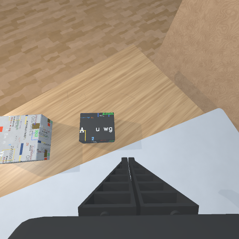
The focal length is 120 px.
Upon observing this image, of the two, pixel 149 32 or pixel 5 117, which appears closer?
pixel 5 117

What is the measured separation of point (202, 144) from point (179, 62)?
1.141 feet

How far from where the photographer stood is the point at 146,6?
5.902 feet

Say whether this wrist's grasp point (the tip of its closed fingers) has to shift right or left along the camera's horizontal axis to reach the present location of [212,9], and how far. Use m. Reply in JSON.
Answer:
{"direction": "right", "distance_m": 0.232}

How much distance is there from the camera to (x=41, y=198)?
0.640 feet

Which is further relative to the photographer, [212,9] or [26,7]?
[26,7]

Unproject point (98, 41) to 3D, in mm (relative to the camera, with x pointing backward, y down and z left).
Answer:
(-1491, -1003, 265)

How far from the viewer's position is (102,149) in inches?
9.11

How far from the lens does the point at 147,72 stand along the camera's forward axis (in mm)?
302

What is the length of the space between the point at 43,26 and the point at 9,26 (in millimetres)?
384

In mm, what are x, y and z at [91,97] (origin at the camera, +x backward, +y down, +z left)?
(-265, -49, 65)

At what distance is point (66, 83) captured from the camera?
271 mm

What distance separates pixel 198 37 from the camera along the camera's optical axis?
0.360m

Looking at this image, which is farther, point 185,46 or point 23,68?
point 23,68

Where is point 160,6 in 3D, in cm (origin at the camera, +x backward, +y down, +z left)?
(-183.5, -178.0, -64.9)

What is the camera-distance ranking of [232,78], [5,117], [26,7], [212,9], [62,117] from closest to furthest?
[5,117] < [62,117] < [212,9] < [232,78] < [26,7]

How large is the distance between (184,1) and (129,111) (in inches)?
14.64

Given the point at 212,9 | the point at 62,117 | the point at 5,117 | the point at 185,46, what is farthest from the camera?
the point at 185,46

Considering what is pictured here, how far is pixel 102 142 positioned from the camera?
0.774 ft

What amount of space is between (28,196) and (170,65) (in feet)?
1.951

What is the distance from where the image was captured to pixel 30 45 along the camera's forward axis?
1.373 m

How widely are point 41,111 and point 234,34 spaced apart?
19.81 inches

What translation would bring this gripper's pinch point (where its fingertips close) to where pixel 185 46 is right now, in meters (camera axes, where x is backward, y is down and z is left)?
(-0.270, -0.303, -0.219)

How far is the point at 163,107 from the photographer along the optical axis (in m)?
0.274

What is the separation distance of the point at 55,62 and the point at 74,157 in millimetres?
1467

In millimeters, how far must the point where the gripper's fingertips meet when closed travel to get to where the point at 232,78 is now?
435
